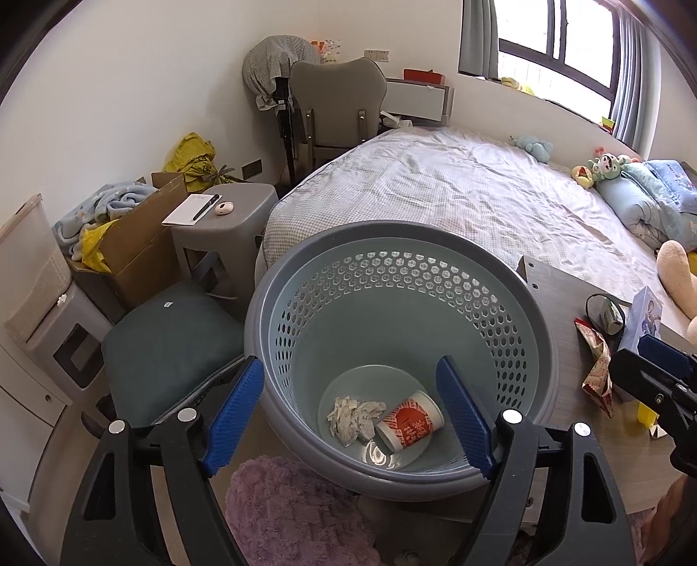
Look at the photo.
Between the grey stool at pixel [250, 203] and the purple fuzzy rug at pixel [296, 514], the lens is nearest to the purple fuzzy rug.
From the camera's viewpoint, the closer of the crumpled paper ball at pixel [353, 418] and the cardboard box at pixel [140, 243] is the crumpled paper ball.
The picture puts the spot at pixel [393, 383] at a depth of 0.42 m.
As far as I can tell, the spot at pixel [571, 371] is 0.19 m from the camera.
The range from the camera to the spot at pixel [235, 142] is 1.19 m.
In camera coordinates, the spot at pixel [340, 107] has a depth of 1.02 m.
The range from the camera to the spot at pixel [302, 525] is 0.20 m.
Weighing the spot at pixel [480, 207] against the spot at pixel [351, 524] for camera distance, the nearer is the spot at pixel [351, 524].
